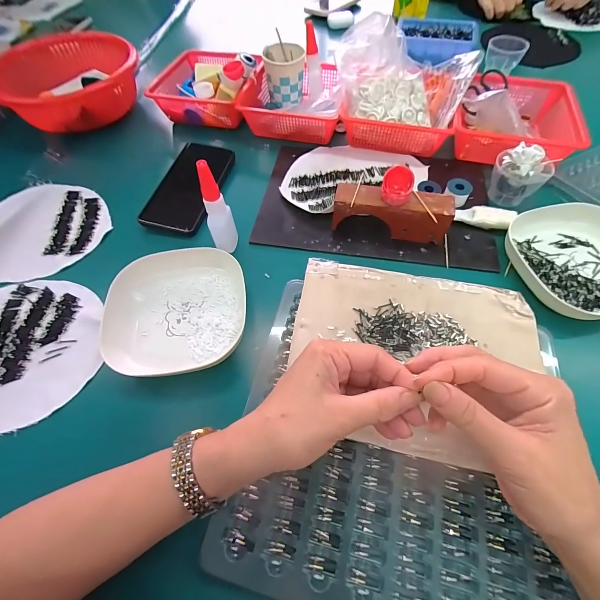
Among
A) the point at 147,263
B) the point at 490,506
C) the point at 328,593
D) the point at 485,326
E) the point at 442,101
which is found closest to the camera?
the point at 328,593

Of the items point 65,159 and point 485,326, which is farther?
point 65,159

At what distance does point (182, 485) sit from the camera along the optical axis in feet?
0.63

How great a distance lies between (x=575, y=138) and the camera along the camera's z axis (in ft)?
1.33

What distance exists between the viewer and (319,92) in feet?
1.66

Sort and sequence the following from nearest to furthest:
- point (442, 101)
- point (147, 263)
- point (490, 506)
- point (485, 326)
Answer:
point (490, 506) < point (485, 326) < point (147, 263) < point (442, 101)

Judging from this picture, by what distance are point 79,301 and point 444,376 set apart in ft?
1.24

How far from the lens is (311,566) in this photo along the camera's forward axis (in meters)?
0.23

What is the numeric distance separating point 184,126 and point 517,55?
602 mm

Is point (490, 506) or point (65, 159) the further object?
point (65, 159)

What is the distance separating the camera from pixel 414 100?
0.42m

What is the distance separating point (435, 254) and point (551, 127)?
29.9 cm

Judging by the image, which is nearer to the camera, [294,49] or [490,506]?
[490,506]

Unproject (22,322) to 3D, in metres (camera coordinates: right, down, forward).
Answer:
(-0.308, 0.025, 0.345)

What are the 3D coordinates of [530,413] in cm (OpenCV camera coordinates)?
(14.3, 7.0, 19.2)

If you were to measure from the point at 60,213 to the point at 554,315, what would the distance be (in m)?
0.62

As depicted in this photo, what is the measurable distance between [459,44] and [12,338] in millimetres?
805

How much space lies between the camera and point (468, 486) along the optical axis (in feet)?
0.81

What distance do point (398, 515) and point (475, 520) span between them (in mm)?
57

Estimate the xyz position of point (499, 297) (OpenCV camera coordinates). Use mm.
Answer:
(202, -3, 315)

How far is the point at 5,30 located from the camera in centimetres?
68.5

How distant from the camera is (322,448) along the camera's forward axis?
7.73 inches

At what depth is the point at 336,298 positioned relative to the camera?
1.055 feet
